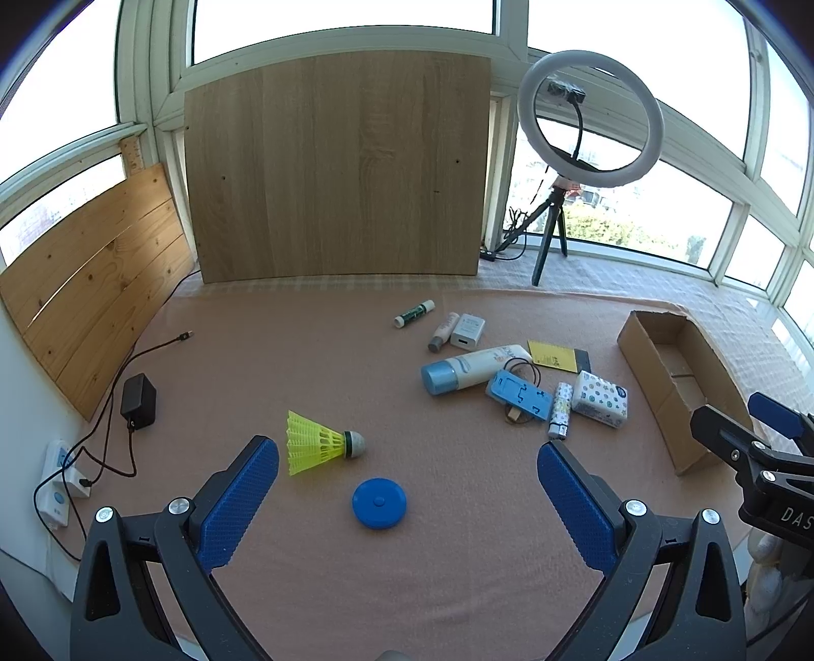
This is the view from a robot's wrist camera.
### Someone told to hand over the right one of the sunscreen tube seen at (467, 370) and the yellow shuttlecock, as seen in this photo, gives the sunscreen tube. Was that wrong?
no

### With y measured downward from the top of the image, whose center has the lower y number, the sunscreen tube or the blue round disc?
the sunscreen tube

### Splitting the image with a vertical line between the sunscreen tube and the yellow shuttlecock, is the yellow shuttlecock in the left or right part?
left

